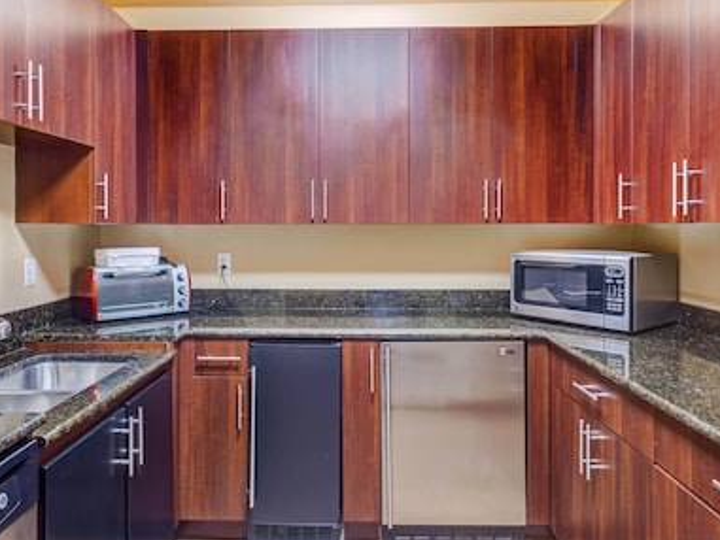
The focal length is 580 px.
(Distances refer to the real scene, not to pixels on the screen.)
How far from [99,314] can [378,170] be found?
4.71ft

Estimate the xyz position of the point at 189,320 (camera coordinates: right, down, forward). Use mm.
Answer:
(-813, 232, 2736)

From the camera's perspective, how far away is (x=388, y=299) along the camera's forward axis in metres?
3.01

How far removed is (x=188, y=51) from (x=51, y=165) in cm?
81

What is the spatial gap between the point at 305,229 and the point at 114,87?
3.71 ft

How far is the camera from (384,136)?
8.71 ft

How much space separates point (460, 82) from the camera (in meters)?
2.63

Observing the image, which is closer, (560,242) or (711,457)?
(711,457)

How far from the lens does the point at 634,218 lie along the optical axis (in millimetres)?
2340

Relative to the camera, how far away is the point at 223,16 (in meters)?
2.88

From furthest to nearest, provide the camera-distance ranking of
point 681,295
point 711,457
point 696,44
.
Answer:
point 681,295 → point 696,44 → point 711,457

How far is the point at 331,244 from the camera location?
301cm

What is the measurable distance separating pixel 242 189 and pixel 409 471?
1.45 m

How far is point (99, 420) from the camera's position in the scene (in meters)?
1.73

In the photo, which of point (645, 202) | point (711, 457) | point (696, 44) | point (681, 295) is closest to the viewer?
point (711, 457)

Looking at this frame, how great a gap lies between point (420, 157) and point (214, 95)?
3.31 ft

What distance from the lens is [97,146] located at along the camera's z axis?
90.4 inches

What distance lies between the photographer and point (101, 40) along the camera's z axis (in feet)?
7.42

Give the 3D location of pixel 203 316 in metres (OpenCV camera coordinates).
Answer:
(-0.78, 0.22, 2.86)

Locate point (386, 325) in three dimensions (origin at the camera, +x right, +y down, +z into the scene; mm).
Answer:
(114, 242, 2595)

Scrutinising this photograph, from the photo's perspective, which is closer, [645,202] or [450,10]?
[645,202]

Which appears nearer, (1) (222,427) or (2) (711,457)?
(2) (711,457)

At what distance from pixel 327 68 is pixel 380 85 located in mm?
259
